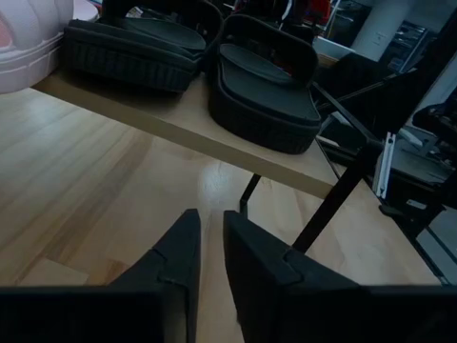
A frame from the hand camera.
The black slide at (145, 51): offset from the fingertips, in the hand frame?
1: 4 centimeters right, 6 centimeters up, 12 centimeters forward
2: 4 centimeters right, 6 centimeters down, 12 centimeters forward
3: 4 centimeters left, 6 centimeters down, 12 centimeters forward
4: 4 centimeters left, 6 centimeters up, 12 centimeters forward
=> 4
